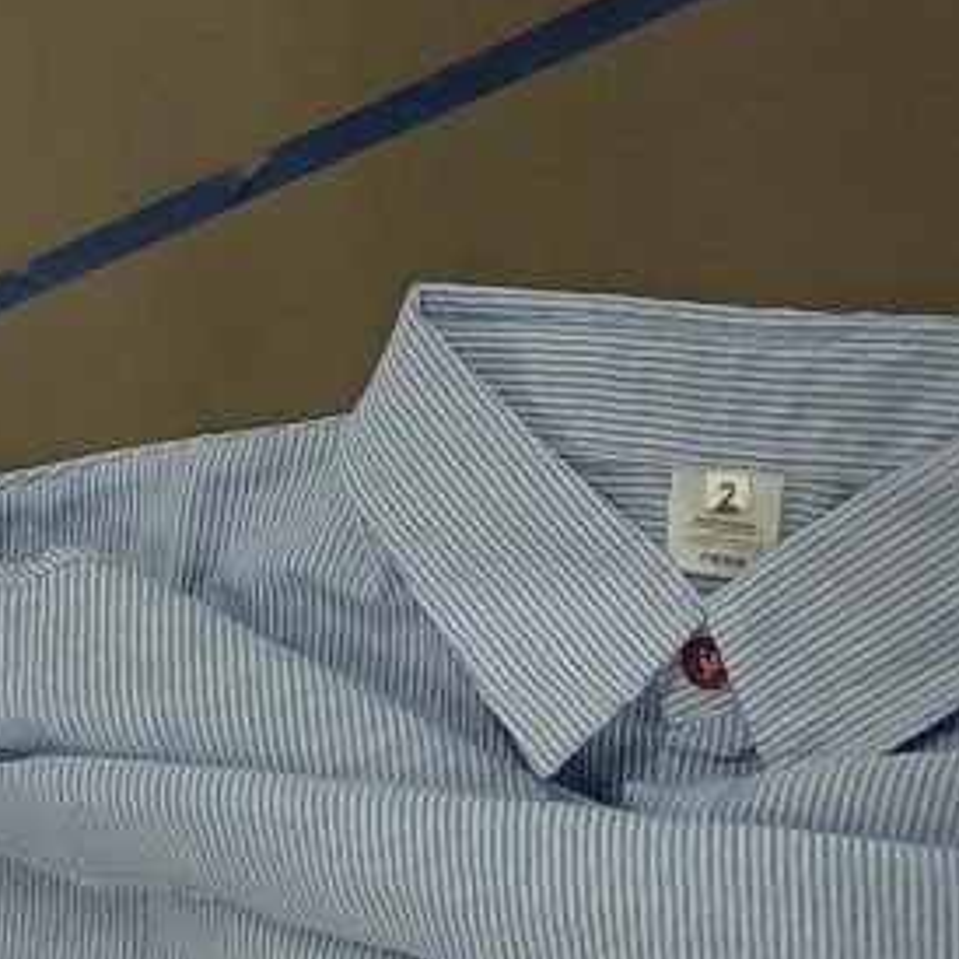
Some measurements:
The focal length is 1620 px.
Q1. What depth would a depth sensor at the camera report for the dark red button?
A1. 13.9 inches

Q2. I'd like to know the distance between the white label @ column 719, row 509 and the dark red button @ column 705, row 666.
A2. 1.4 inches

Q3. Please work out how wide the white label @ column 719, row 509 is.
A3. 0.9 inches

